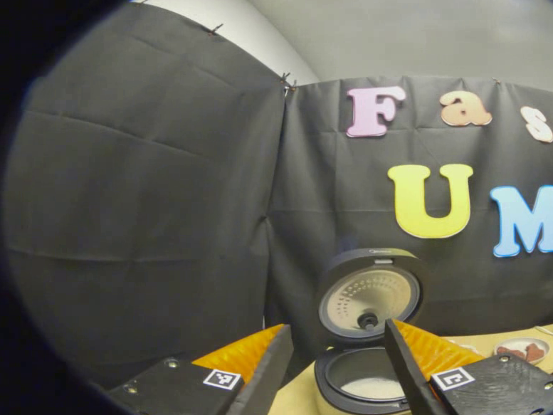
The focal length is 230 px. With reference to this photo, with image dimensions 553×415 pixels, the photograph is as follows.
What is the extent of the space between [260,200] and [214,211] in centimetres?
26.7

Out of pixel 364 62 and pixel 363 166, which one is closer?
pixel 363 166

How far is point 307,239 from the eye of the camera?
964 millimetres

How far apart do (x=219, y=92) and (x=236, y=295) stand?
979mm

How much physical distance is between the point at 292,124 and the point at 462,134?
880 mm

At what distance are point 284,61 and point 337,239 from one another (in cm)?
243.5

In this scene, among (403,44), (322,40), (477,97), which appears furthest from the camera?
(322,40)

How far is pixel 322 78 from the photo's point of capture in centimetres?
285.9

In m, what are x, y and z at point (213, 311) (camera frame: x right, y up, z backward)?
(-0.264, -0.430, -0.757)

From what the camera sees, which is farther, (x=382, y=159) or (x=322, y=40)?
(x=322, y=40)

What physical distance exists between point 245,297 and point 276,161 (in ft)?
2.48

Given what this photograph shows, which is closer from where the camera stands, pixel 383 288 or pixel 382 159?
pixel 383 288

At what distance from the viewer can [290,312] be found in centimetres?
94.8

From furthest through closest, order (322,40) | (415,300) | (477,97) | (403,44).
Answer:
(322,40), (403,44), (477,97), (415,300)

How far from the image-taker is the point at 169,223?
2.290ft

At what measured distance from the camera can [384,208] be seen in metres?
0.82

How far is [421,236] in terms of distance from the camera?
0.71m

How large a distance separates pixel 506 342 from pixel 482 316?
0.29 metres

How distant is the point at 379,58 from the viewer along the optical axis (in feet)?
6.79

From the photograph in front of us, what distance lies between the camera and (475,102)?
0.67 m

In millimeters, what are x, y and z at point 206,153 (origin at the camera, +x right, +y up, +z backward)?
(-284, 235, -847)

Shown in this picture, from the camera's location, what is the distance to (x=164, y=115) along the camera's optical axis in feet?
2.24

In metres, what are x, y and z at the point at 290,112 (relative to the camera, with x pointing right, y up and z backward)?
(0.053, 0.621, -1.219)
